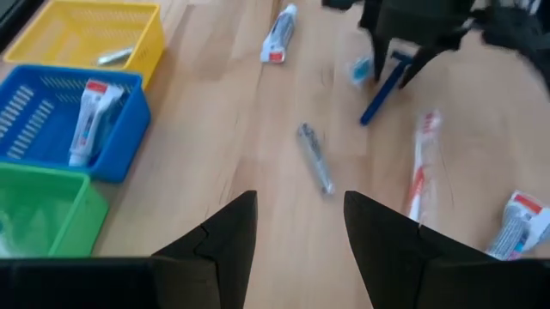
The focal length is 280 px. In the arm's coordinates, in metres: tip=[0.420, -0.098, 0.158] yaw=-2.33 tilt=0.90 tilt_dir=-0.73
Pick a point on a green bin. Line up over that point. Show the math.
Green bin: pixel (54, 209)
Spot straight below the gripper: (296, 273)
Gap right in the image ≈ -0.245 m
Gap up in the image ≈ 0.061 m
Image right, in the arm's axes = (cos(yaw), sin(yaw)) = (cos(-2.33), sin(-2.33)) = (-0.688, -0.725)
Image up, in the arm's axes = (-sin(yaw), cos(yaw)) = (0.725, -0.688)
Move = gap right * image right + gap up * image up = -0.245 * (-0.688, -0.725) + 0.061 * (0.725, -0.688) = (0.213, 0.136) m
New position = tip + move = (0.420, -0.098) + (0.213, 0.136) = (0.633, 0.038) m
Length of the move = sqrt(0.213^2 + 0.136^2) = 0.253 m
Lined up already (within 0.02 m)? 0.253 >= 0.02, so no
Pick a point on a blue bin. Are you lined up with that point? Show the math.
Blue bin: pixel (40, 89)
Spot straight below the gripper: (296, 273)
Gap right in the image ≈ -0.294 m
Gap up in the image ≈ 0.195 m
Image right, in the arm's axes = (cos(yaw), sin(yaw)) = (cos(-2.33), sin(-2.33)) = (-0.688, -0.725)
Image up, in the arm's axes = (-sin(yaw), cos(yaw)) = (0.725, -0.688)
Move = gap right * image right + gap up * image up = -0.294 * (-0.688, -0.725) + 0.195 * (0.725, -0.688) = (0.344, 0.079) m
New position = tip + move = (0.420, -0.098) + (0.344, 0.079) = (0.764, -0.019) m
Length of the move = sqrt(0.344^2 + 0.079^2) = 0.353 m
Lined up (within 0.02 m)? 0.353 >= 0.02, so no
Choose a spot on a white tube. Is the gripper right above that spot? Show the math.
White tube: pixel (101, 94)
Spot straight below the gripper: (296, 273)
Gap right in the image ≈ -0.205 m
Gap up in the image ≈ 0.172 m
Image right, in the arm's axes = (cos(yaw), sin(yaw)) = (cos(-2.33), sin(-2.33)) = (-0.688, -0.725)
Image up, in the arm's axes = (-sin(yaw), cos(yaw)) = (0.725, -0.688)
Move = gap right * image right + gap up * image up = -0.205 * (-0.688, -0.725) + 0.172 * (0.725, -0.688) = (0.266, 0.030) m
New position = tip + move = (0.420, -0.098) + (0.266, 0.030) = (0.686, -0.068) m
Length of the move = sqrt(0.266^2 + 0.030^2) = 0.268 m
Lined up (within 0.02 m)? 0.268 >= 0.02, so no
